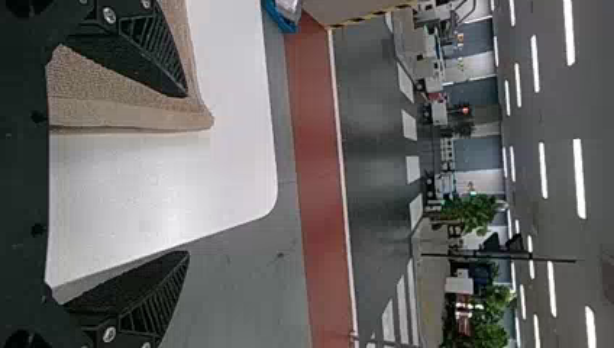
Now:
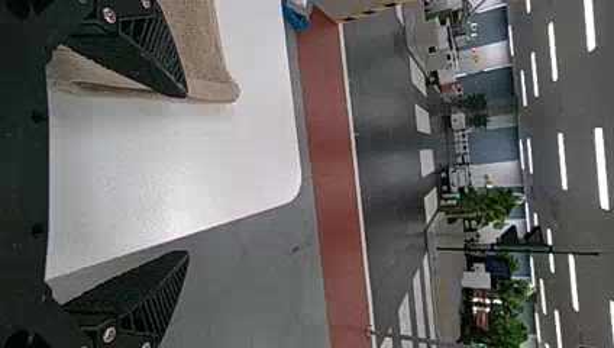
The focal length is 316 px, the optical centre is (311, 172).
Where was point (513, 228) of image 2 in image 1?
[495, 235]
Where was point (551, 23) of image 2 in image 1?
[533, 36]
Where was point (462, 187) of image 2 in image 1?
[447, 194]
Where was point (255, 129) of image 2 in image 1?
[229, 141]
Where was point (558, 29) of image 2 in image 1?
[540, 42]
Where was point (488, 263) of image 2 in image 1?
[471, 269]
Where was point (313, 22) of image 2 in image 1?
[302, 27]
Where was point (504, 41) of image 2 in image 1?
[490, 51]
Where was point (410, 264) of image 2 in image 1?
[394, 270]
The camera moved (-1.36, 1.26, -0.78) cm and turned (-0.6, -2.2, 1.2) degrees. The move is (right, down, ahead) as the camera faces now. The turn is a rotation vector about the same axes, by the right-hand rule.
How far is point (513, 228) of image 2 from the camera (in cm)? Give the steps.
In image 1: (495, 235)
Lens distortion: small
Corrected for the turn = (495, 235) rotated by (0.6, 2.2, -1.2) degrees = (513, 229)
Parallax in y = 229 - 228 = 1 px, too small to triangulate
Depth by eye ~ 550.1 cm
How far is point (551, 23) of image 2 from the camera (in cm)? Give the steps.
In image 1: (533, 36)
Lens distortion: small
Corrected for the turn = (533, 36) rotated by (0.6, 2.2, -1.2) degrees = (550, 23)
Parallax in x = 550 - 551 = -1 px, too small to triangulate
Depth by eye ~ 682.1 cm
